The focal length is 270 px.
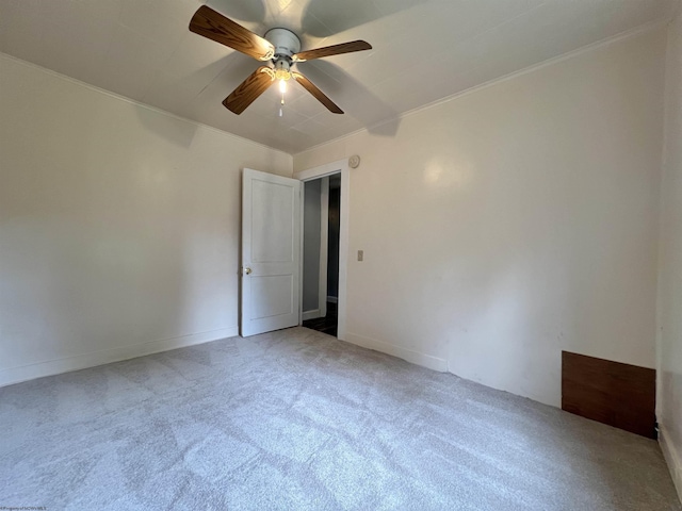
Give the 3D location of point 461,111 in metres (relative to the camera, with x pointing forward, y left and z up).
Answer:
(2.44, -1.10, 1.32)

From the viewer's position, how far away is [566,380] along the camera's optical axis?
191 centimetres

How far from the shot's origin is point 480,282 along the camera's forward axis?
2.31 metres

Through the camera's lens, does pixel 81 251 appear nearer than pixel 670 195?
No

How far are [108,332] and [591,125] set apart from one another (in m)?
4.39

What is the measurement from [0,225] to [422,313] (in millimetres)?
3632

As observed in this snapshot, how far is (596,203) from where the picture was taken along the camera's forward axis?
1.83 metres

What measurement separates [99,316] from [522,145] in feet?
13.3

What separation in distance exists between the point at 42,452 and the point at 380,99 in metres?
3.43

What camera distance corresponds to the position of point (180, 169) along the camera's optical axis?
303 cm

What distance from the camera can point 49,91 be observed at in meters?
2.27

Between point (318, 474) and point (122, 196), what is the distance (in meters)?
2.98

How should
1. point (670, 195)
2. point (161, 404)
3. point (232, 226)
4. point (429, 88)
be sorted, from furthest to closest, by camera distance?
point (232, 226) > point (429, 88) > point (161, 404) > point (670, 195)

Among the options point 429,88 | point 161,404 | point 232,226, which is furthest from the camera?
point 232,226

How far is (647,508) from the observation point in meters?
1.17

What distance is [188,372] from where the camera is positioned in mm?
2430

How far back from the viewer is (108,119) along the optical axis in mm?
2557

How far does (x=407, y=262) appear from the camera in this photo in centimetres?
280

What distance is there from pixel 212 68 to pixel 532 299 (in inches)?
123

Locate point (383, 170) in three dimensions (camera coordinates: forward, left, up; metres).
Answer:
(3.01, -0.47, 0.96)

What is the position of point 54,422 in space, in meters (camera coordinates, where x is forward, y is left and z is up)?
(1.69, 1.81, -1.06)

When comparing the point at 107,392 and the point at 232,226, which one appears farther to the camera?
the point at 232,226

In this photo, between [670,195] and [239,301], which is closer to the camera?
[670,195]
